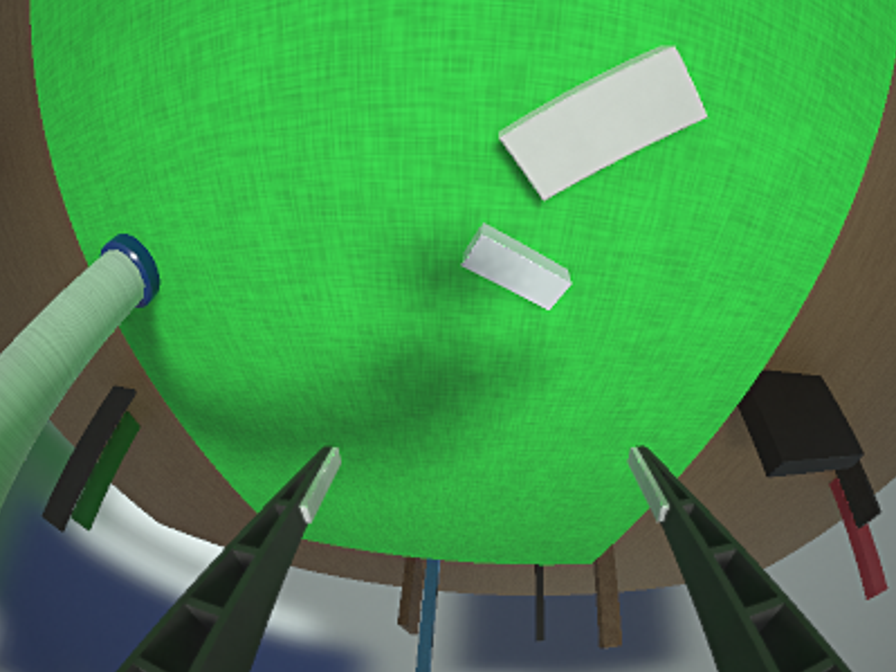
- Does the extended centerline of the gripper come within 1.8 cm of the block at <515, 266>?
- No.
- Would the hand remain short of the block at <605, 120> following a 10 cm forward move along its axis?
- Yes.
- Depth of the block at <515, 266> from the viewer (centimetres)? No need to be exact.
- 27 cm.
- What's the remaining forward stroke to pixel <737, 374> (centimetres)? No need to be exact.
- 26 cm.
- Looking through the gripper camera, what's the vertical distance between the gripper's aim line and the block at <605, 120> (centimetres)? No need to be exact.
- Up 13 cm.
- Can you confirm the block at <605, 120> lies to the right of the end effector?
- Yes.
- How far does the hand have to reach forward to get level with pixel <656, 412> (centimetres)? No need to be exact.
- 29 cm.
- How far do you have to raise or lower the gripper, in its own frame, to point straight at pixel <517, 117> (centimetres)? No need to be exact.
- Up 13 cm.
